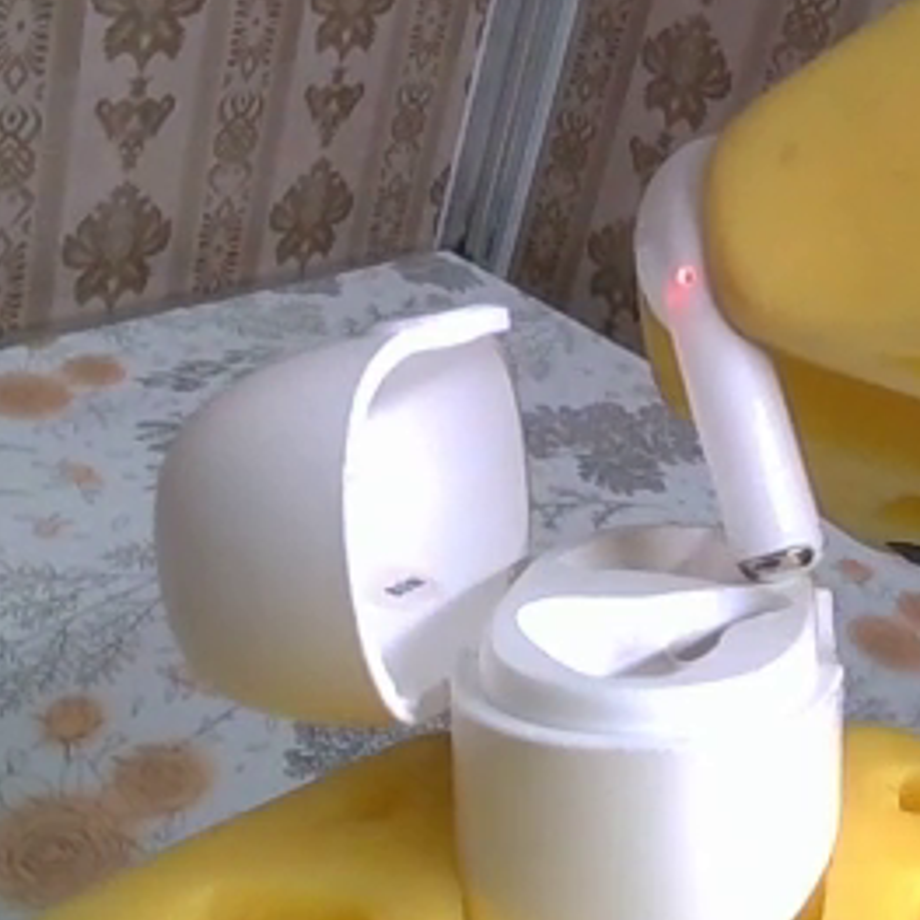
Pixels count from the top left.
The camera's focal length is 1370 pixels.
In a top-bottom mirrored copy of this photo, which side shows the white container at <641, 694>, right or left? Right.
Is the white earbud at <739, 414> closer to the right or left edge of the photo? Right.
After a pan to centre the white container at <641, 694> that goes twice as far as needed, on which side of centre does the white container at <641, 694> end up, right or left? Left.
From the camera's view, is it untrue that the lid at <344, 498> is not to the left of the white earbud at <739, 414>? Yes.
